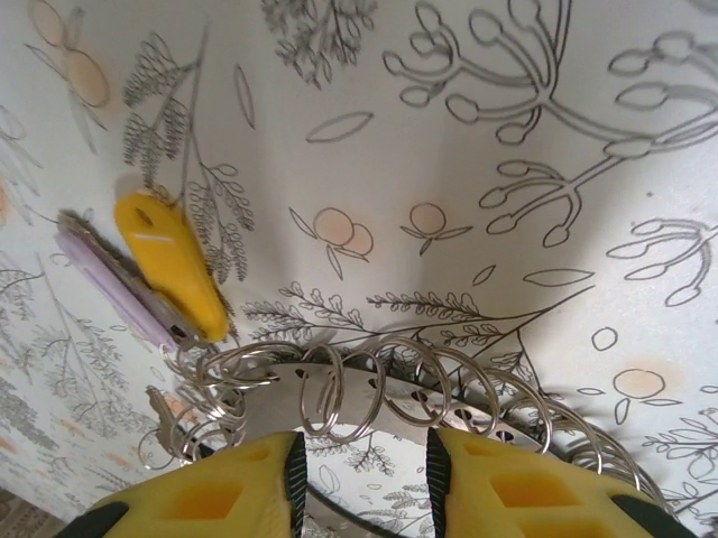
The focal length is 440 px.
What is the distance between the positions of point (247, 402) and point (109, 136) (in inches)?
3.53

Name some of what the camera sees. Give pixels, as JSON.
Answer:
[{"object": "keyring", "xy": [374, 407]}]

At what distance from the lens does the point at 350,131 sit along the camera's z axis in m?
0.076

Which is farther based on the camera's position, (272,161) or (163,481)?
(272,161)

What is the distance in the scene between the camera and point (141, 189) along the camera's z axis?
10.5 cm

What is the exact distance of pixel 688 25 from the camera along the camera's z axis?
0.168 feet

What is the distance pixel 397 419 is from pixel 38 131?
11.7 centimetres

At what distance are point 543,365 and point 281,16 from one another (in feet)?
0.275

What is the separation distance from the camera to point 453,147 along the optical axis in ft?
0.233

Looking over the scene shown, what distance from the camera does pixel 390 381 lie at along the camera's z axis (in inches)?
4.49

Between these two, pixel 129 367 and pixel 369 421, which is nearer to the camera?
pixel 369 421

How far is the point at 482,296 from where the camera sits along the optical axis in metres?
0.088

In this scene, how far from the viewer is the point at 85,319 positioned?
163mm

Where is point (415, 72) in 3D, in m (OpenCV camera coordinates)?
(0.008, -0.030, 0.066)

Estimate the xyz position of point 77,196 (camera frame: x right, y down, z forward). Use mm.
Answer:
(-76, -19, 116)

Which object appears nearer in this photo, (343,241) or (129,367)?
(343,241)

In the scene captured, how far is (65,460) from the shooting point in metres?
0.338

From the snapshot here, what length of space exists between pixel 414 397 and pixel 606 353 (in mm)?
47
